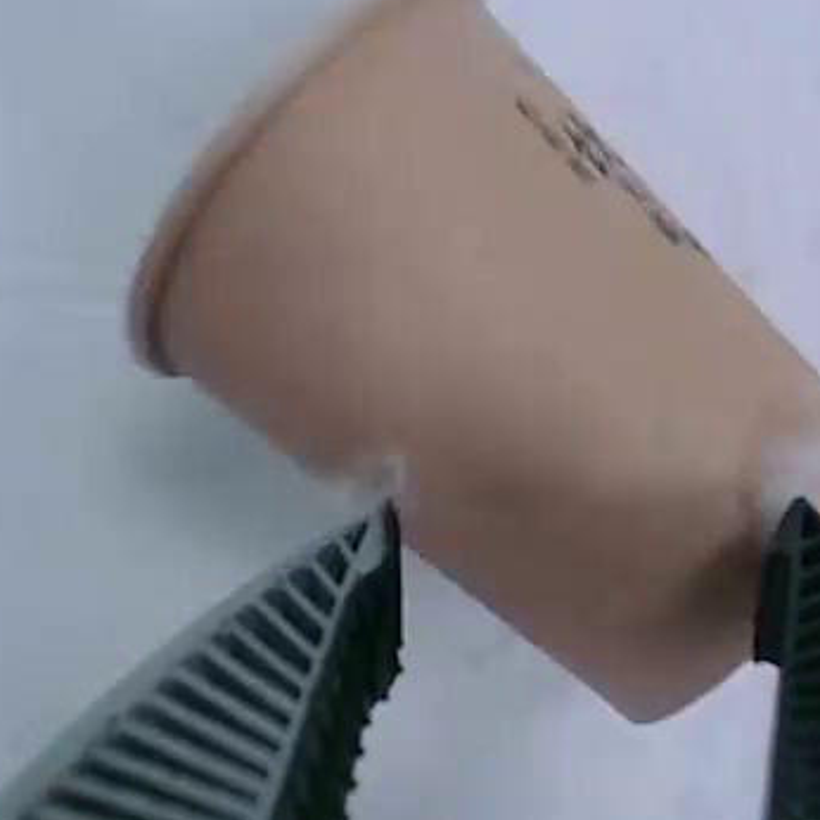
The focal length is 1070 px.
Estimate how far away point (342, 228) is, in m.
0.126
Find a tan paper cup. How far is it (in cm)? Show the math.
Location: (413, 268)
Edge pixels: (253, 105), (744, 658)
Size in the image = sqrt((744 - 253)^2 + (658 - 105)^2) = 740 px
Physical size: about 9.0 cm
Depth = focal length * physical size / size in the image = 1070 * 9.0 / 740 = 13.0 cm
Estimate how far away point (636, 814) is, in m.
0.173
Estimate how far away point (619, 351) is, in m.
0.129
